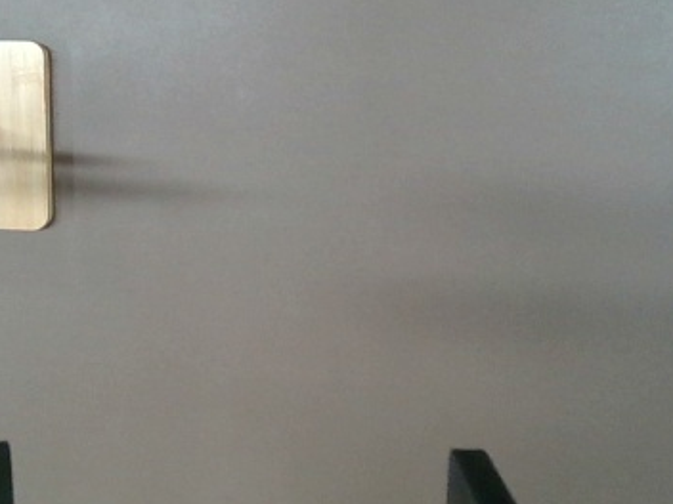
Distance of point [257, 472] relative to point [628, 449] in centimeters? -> 33.1
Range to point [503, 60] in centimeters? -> 60.7
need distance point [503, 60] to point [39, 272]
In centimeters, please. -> 43.5
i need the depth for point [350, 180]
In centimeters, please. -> 62.5
